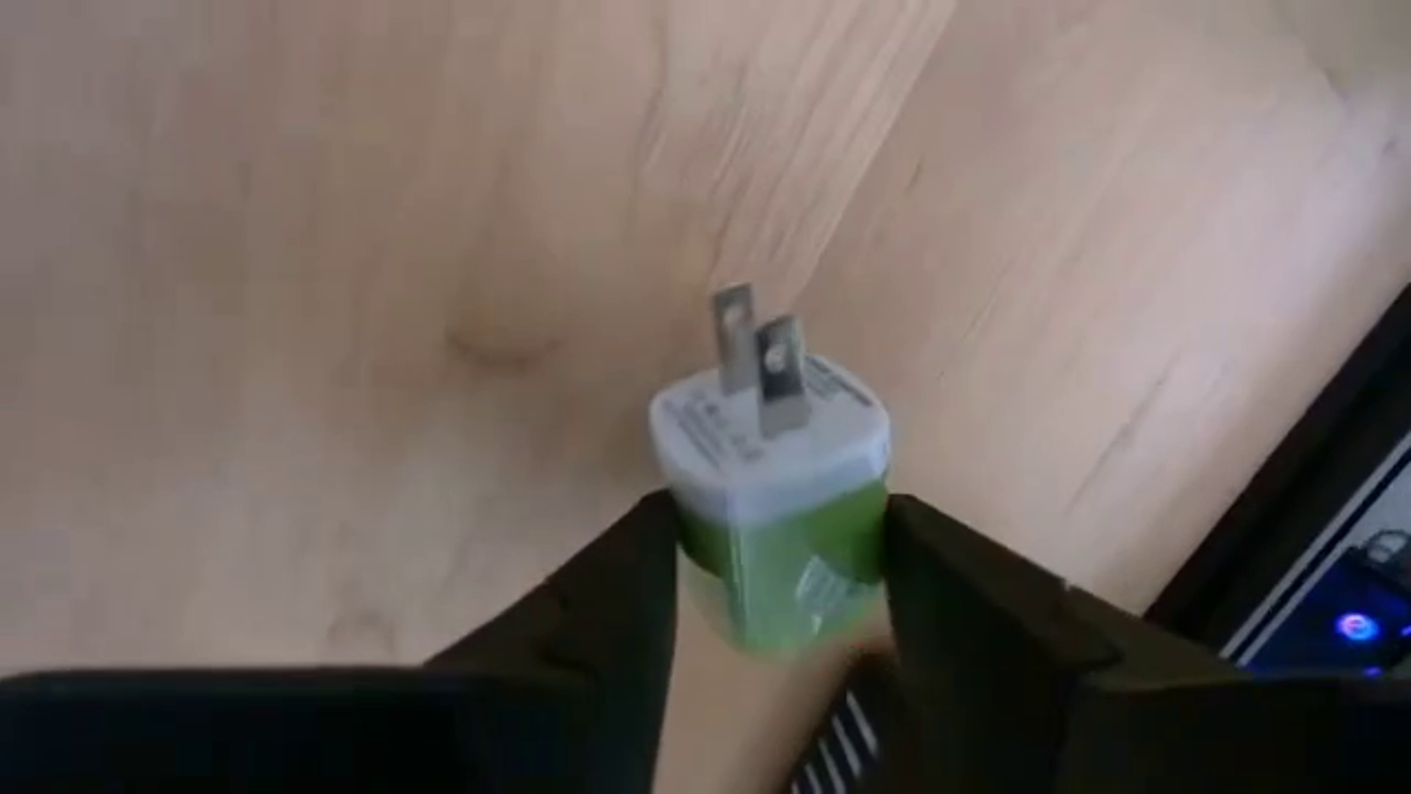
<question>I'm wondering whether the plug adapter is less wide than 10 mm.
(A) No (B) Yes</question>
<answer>A</answer>
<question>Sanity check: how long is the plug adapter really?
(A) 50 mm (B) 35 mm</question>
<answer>A</answer>
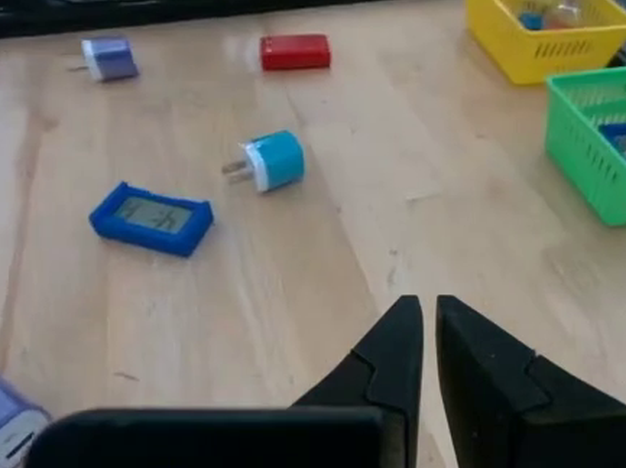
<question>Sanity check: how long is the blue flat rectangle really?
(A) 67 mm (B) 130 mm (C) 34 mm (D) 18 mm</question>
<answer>A</answer>
